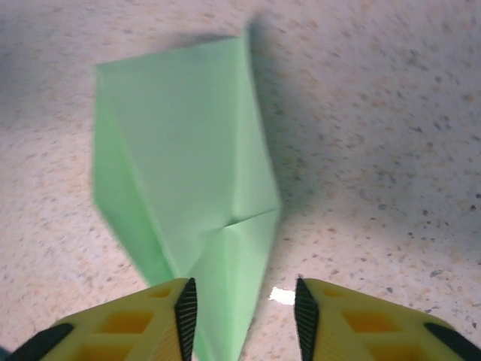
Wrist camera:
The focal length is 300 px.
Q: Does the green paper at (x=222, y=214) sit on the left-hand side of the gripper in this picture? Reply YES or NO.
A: YES
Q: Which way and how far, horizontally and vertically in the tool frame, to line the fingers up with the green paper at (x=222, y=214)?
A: left by 1.3 cm / down by 2.1 cm
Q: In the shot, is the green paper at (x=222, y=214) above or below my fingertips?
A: above
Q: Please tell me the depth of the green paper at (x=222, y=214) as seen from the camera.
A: 17.3 cm
